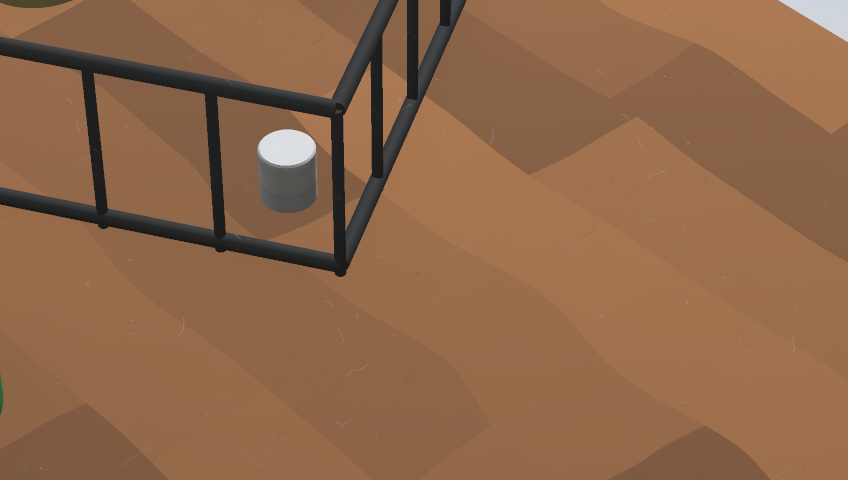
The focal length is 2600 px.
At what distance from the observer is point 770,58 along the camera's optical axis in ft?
3.702

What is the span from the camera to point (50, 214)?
1049mm

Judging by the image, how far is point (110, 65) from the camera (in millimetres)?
985

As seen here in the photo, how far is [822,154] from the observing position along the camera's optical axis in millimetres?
1082

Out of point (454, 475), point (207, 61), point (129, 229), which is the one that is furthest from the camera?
point (207, 61)

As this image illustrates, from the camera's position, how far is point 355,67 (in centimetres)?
98.4

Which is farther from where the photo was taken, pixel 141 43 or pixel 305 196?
pixel 141 43

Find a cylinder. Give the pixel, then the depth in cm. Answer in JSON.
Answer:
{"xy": [287, 171], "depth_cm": 103.8}

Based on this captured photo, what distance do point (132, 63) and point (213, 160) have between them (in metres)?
0.050

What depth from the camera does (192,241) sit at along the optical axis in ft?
3.397

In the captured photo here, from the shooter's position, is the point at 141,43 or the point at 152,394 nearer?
the point at 152,394

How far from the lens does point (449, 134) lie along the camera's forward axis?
3.577 feet

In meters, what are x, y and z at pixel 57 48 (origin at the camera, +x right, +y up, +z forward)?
(-0.140, 0.073, 0.991)

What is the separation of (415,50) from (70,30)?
0.165 metres

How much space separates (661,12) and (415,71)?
132mm

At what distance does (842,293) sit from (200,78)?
26.5 centimetres

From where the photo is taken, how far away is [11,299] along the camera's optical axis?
101.7 cm

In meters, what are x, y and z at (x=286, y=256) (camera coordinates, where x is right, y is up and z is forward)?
(-0.054, -0.007, 1.026)
